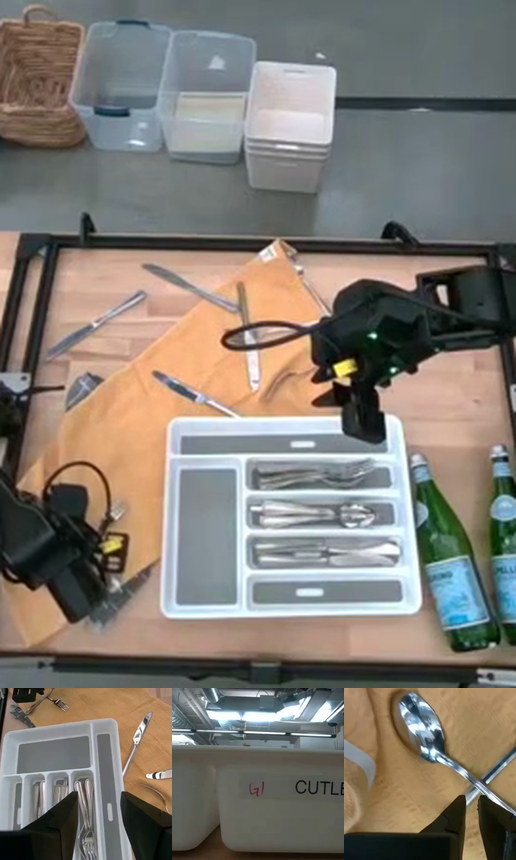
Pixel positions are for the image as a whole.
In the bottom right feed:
**For the log: distance between the spot at (475, 696) and the spoon at (425, 738)?**
Approximately 1.7 inches.

**Is the spot at (402, 721) out past 9 inches from the camera?**
no

**Along the viewing direction, how far away is the spot at (475, 696)?**
Approximately 3.6 inches.

